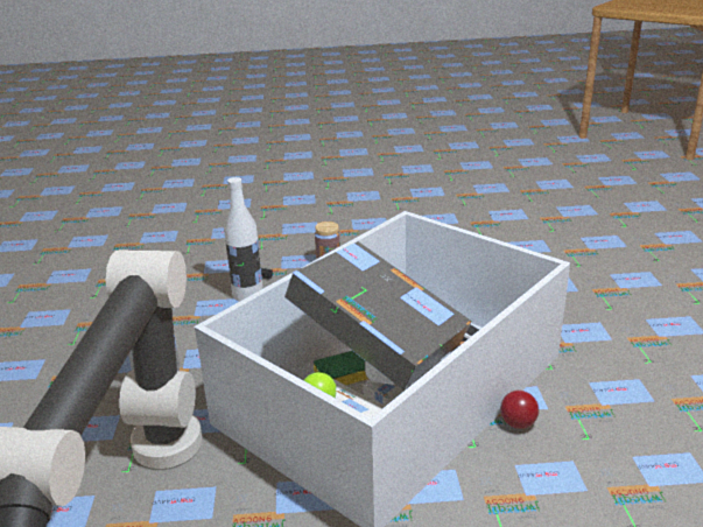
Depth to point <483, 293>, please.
1.55 metres.
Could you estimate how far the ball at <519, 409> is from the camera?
1.27 metres, roughly.
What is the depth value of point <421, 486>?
1.18 metres or so.
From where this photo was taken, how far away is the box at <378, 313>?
Depth: 1.23 metres.
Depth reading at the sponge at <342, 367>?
The depth is 1.43 metres.
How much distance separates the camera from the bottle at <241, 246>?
Close to 1.65 metres.
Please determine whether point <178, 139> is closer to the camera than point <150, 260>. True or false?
false
